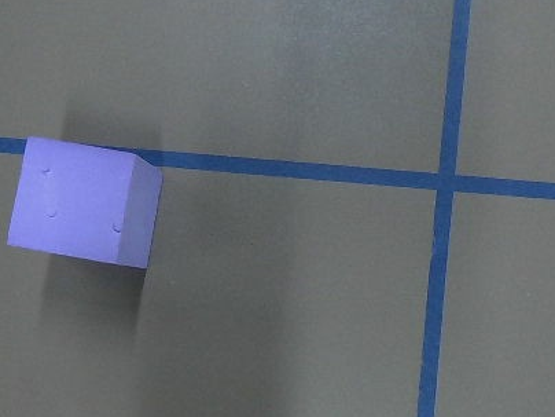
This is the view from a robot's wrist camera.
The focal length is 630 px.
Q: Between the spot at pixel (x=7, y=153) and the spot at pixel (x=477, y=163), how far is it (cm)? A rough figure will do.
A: Approx. 29 centimetres.
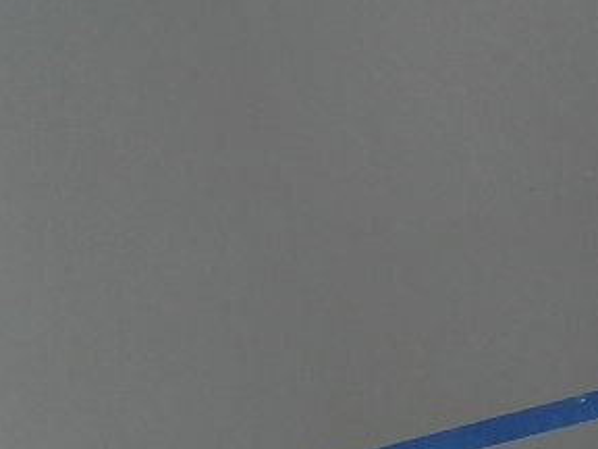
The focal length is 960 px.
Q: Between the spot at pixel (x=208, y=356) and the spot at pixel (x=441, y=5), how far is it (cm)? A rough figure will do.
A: Approx. 16 centimetres.
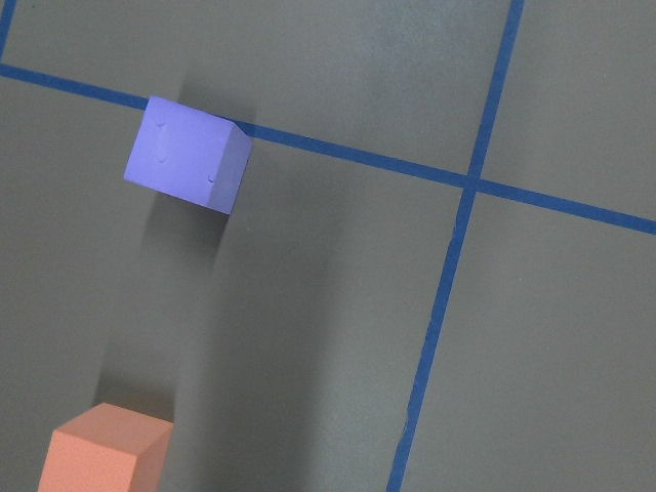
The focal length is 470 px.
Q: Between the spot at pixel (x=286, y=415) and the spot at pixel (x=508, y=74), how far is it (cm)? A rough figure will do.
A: Approx. 32 centimetres.
